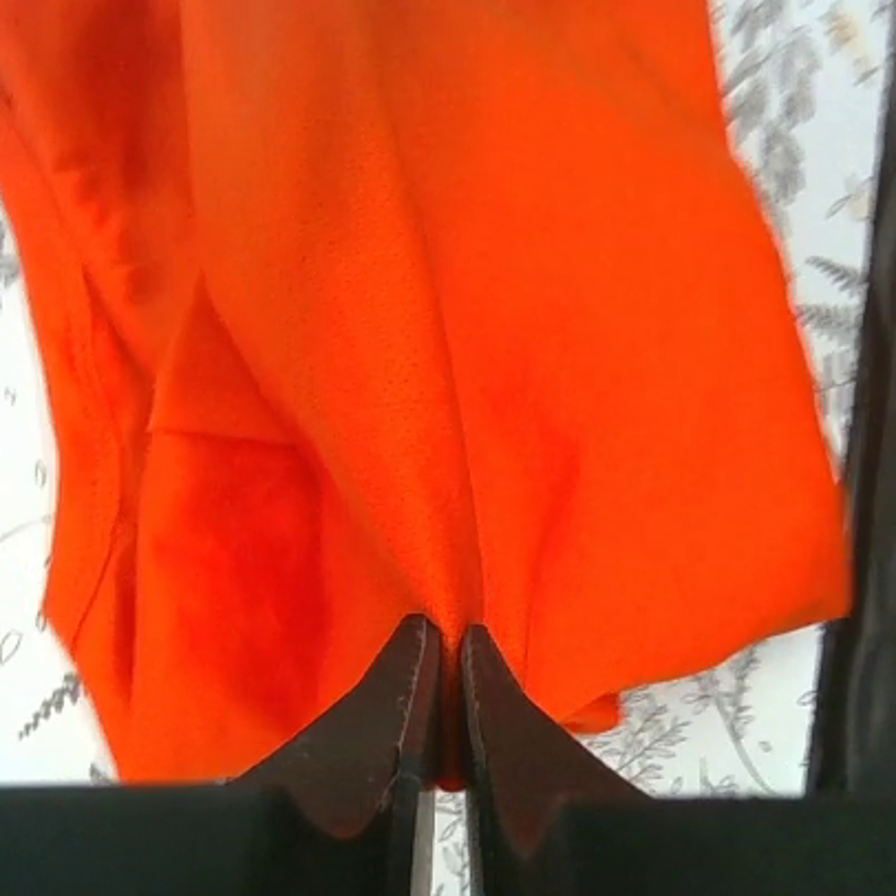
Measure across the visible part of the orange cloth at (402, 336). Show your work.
True size ~ 18.7 cm
Edges: (53, 408), (777, 261)
Size in the image = sqrt((777 - 53)**2 + (408 - 261)**2) = 739 px
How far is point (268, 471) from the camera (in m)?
0.21
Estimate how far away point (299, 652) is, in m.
0.20
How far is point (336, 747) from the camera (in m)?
0.09
